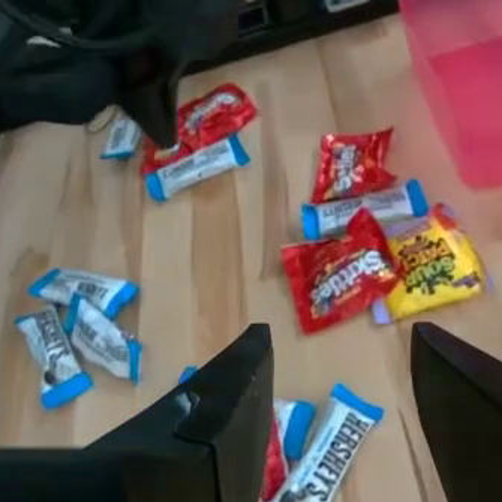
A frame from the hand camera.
Question: Please check if the fingers are aligned to the red packet at (x=351, y=174) within 2 in.
Options: No | Yes
Answer: Yes

Question: Estimate the camera's range to the red packet at (x=351, y=174).
Options: 15.0 in | 32.2 in
Answer: 15.0 in

